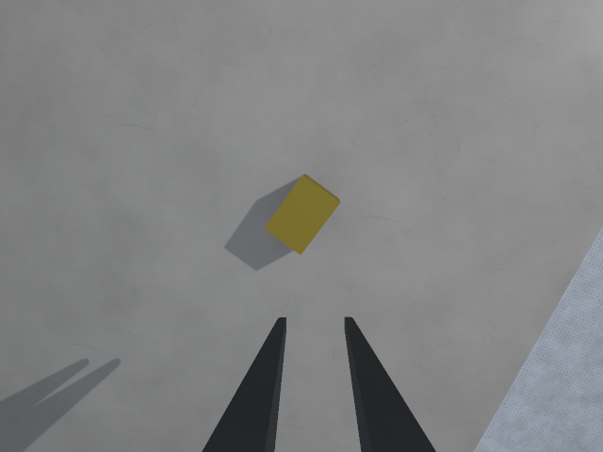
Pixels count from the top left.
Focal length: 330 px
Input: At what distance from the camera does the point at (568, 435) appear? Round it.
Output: Looks like 122 centimetres.
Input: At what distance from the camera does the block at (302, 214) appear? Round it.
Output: Looks like 23 centimetres.
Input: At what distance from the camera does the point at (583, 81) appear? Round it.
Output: Looks like 23 centimetres.
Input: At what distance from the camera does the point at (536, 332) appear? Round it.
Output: Looks like 26 centimetres.
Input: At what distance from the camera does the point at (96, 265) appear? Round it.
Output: Looks like 28 centimetres.
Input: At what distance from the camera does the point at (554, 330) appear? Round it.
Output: Looks like 116 centimetres.
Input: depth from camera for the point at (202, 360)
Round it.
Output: Approximately 29 centimetres.
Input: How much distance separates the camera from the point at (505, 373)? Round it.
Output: About 27 centimetres.
